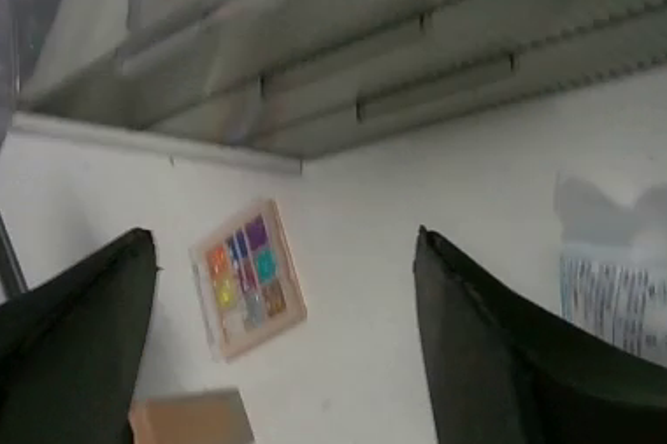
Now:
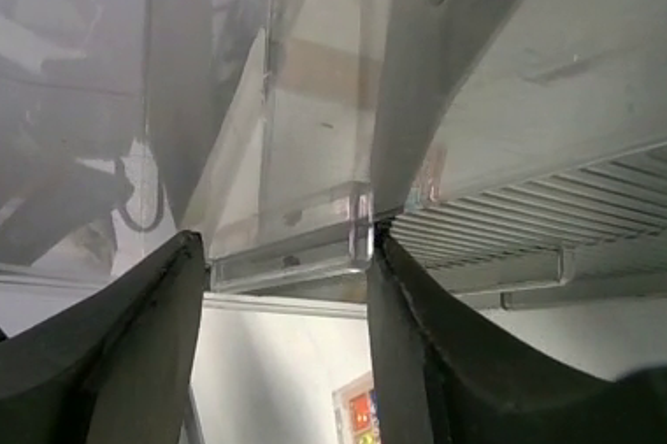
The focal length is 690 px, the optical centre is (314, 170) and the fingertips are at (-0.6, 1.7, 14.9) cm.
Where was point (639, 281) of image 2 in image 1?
[474, 75]
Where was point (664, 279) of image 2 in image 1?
[494, 71]
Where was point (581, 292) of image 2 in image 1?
[424, 95]
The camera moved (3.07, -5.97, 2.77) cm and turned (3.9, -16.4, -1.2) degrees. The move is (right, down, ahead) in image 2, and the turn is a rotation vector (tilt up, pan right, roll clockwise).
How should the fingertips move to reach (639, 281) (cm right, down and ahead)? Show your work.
Match in image 1: (474, 75)
Lens distortion: small
With the camera's turn undone = (474, 75) rotated by (-3.9, 16.4, 1.2) degrees = (703, 120)
Disparity in y = 120 - 281 = -161 px
Pixels from centre = 120 - 170 = -50 px
Depth = (focal length · move down - pixels from centre · move ahead) / disparity = (690 · (-5.97) - (-50) · 2.77) / (-161) = (-4119.3 - (-138.5)) / (-161) = -3980.8 / (-161) = 24.7 cm
Right of the camera = (x - centre x) · depth / focal length = (639 - 314) · 24.7 / 690 = 11.6 cm
Down from the camera = (y - centre y) · depth / focal length = (281 - 170) · 24.7 / 690 = 4.0 cm
Offset = (right, down, depth) - fingertips = (11.6, 4.0, 24.7) - (-0.6, 1.7, 14.9) = (12.2, 2.3, 9.8) cm
Between the fingers? no
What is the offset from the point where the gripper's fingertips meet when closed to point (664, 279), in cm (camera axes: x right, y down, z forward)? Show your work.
Match in image 1: (494, 71)
Lens distortion: small
With the camera's turn undone = (494, 71) rotated by (-3.9, 16.4, 1.2) degrees = (728, 116)
Disparity in y = 116 - 279 = -163 px
Pixels from centre = 116 - 170 = -54 px
Depth = (focal length · move down - pixels from centre · move ahead) / disparity = (690 · (-5.97) - (-54) · 2.77) / (-163) = (-4119.3 - (-149.58)) / (-163) = -3969.72 / (-163) = 24.4 cm
Right of the camera = (x - centre x) · depth / focal length = (664 - 314) · 24.4 / 690 = 12.4 cm
Down from the camera = (y - centre y) · depth / focal length = (279 - 170) · 24.4 / 690 = 3.9 cm
Offset = (right, down, depth) - fingertips = (12.4, 3.9, 24.4) - (-0.6, 1.7, 14.9) = (13.0, 2.2, 9.5) cm
Between the fingers? no
